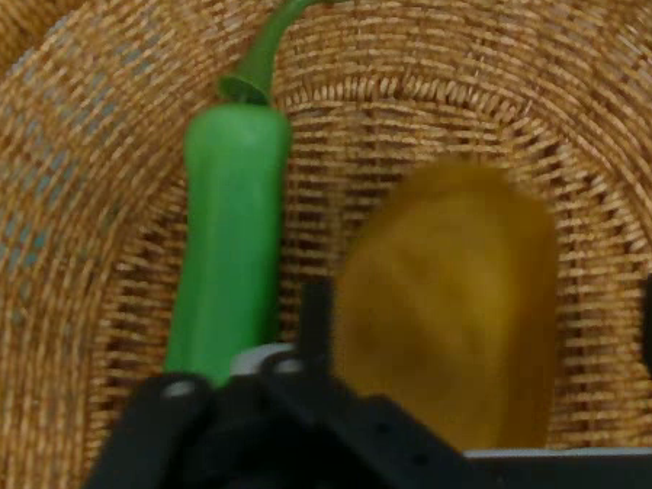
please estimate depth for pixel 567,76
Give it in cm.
26.1 centimeters
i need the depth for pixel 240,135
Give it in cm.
25.6 centimeters
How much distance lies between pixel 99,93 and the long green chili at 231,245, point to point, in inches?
2.5 inches
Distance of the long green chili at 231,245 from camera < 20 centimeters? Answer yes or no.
no
